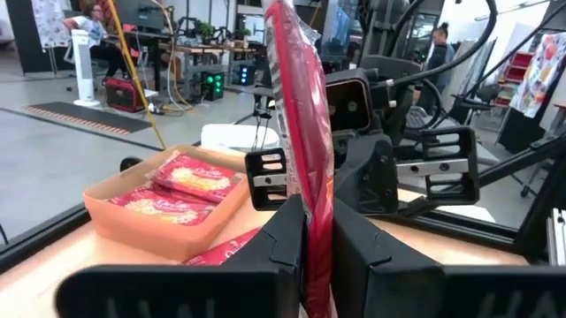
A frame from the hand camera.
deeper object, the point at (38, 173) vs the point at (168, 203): The point at (38, 173)
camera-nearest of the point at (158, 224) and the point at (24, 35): The point at (158, 224)
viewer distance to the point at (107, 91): 12.1 feet
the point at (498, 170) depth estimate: 1.6 feet
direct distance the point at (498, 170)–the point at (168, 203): 1.8 feet
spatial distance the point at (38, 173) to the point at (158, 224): 8.0 feet
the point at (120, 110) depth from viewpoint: 12.3 feet
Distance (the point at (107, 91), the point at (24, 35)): 5.9 feet
